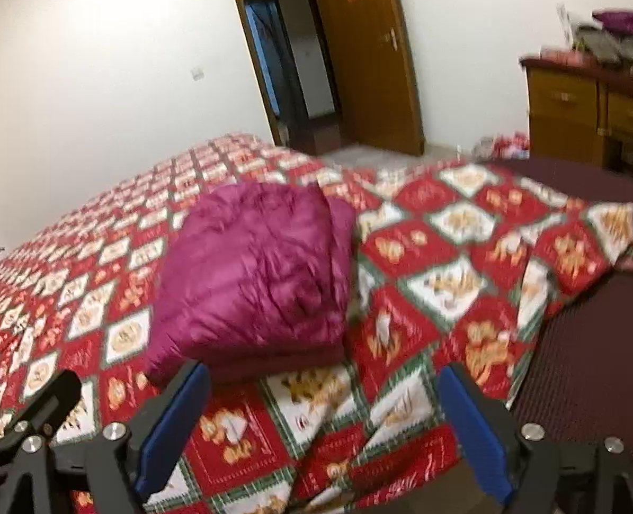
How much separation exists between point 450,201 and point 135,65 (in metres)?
2.36

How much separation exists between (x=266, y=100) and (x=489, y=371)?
255.7cm

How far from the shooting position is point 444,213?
39.0 cm

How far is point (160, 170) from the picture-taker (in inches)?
47.94

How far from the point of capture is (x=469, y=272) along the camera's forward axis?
0.28 meters

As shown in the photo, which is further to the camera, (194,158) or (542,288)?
(194,158)

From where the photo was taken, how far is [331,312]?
0.28m

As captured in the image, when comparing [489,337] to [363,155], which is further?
[363,155]

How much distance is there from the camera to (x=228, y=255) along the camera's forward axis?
0.32 metres

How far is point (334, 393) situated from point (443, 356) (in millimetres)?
102

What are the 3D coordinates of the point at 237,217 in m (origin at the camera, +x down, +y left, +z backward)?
(-0.050, 0.099, -0.399)

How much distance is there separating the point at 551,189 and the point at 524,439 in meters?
0.47

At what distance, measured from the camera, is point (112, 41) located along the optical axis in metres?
1.57

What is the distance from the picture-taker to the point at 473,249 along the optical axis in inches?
12.53

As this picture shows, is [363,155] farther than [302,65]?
No

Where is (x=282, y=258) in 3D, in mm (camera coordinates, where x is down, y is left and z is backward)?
(1, 31, -297)

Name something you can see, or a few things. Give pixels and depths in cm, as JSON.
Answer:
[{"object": "blanket", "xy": [463, 287], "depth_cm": 26.8}]

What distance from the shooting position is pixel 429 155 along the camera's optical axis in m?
2.24
